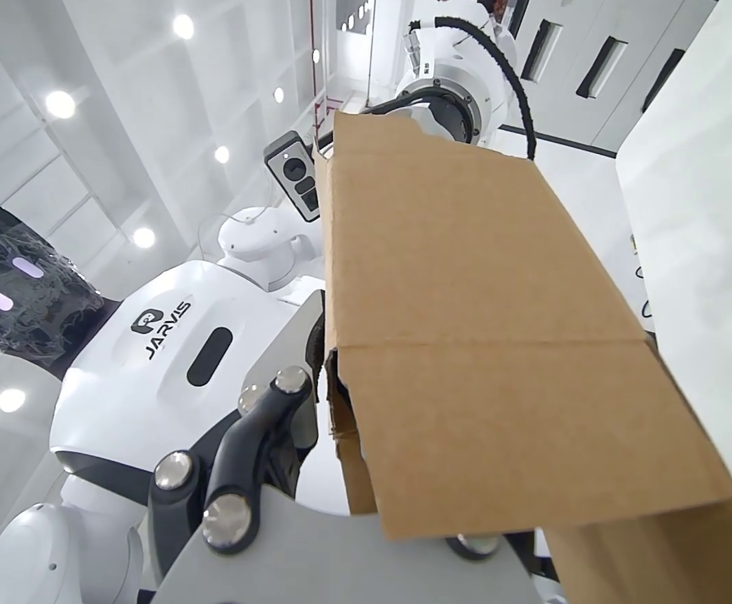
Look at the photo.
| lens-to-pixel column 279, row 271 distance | 53.2 centimeters |
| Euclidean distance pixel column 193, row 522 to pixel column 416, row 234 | 8.3 centimeters |
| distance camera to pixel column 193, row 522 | 6.7 centimeters |
